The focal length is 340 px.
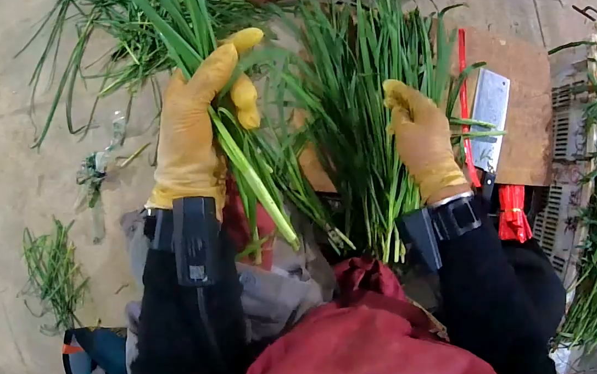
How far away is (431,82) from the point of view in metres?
0.477

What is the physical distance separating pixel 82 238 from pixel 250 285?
66.3cm

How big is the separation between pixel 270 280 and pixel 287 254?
0.072 metres

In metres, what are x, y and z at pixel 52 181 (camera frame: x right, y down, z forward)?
(-0.646, -0.003, 0.721)

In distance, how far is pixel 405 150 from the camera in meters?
0.375

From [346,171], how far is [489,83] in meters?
0.306

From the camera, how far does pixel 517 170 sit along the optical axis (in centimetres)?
51.1

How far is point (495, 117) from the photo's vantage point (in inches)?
19.88

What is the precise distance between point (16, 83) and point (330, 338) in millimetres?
1017

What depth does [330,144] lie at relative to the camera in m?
0.491

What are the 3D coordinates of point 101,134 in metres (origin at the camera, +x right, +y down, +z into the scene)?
(-0.488, -0.124, 0.732)

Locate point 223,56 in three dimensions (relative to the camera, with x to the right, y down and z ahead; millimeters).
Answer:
(-58, -101, 244)

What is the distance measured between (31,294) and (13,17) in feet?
2.770

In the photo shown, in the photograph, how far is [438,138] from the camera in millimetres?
364

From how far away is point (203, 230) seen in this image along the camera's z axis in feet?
0.779

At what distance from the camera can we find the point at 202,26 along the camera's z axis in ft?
0.823

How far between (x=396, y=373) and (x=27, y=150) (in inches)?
38.44

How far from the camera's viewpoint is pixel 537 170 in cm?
51.1
